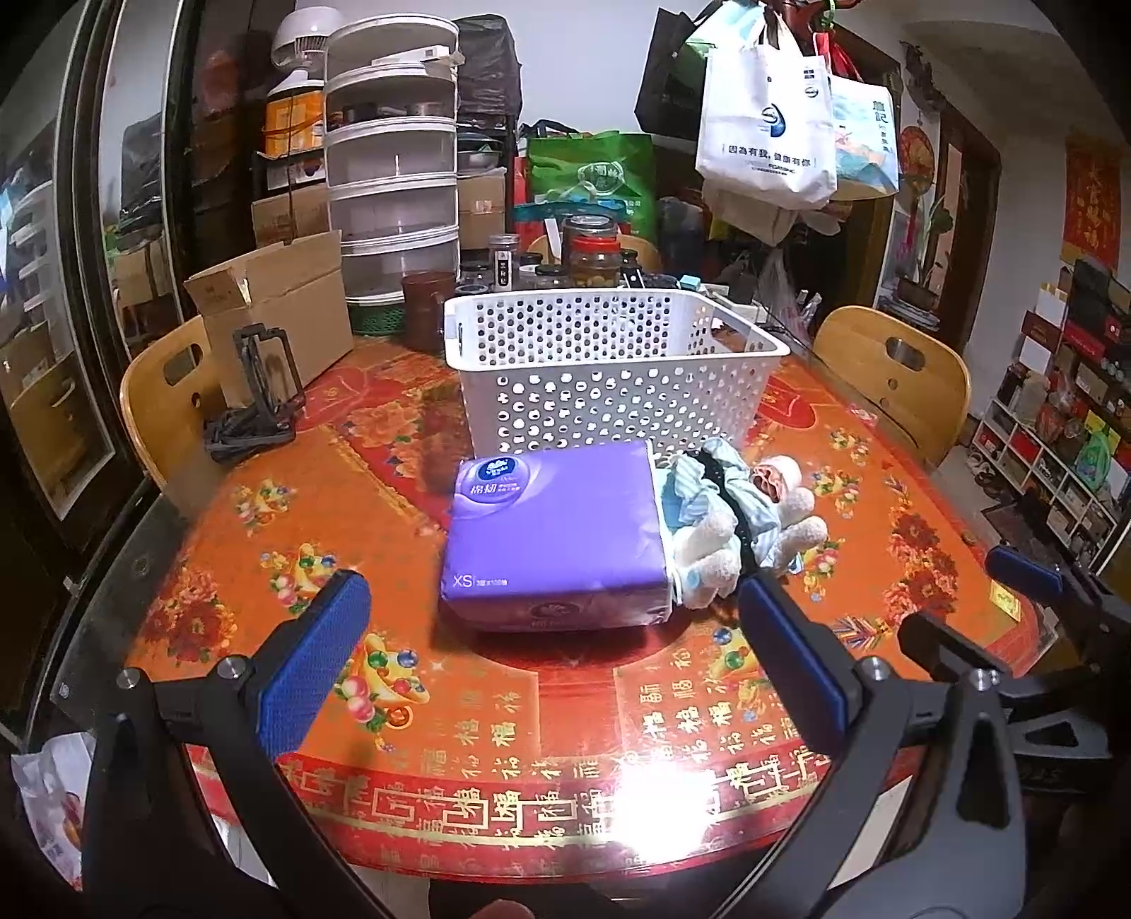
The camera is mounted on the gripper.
In this picture, the cardboard box at (288, 285) is positioned, with respect to the plush toy at (768, 493), to the left.
Carrying the plush toy at (768, 493) to the purple tissue pack at (555, 537) means a horizontal move to the left in the frame.
Pushing the cardboard box at (288, 285) to the plush toy at (768, 493) moves it, in depth from the camera, closer
